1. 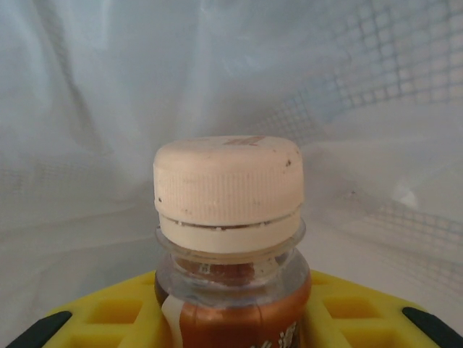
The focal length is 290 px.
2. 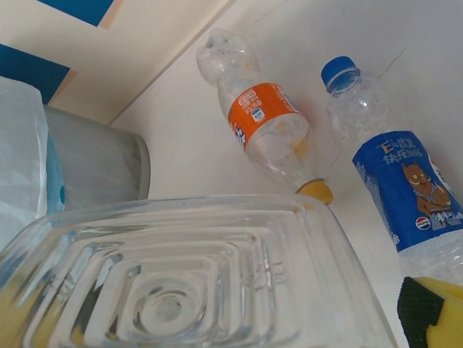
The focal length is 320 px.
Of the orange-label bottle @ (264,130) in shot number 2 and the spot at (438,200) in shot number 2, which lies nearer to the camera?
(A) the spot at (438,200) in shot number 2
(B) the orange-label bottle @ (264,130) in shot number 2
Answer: A
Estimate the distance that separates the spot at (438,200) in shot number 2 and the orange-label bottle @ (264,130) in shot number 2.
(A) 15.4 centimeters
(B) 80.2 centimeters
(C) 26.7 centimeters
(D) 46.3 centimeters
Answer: A
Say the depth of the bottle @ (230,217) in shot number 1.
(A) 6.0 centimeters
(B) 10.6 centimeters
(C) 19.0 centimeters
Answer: A
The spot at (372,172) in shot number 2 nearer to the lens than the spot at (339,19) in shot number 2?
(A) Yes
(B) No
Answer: A
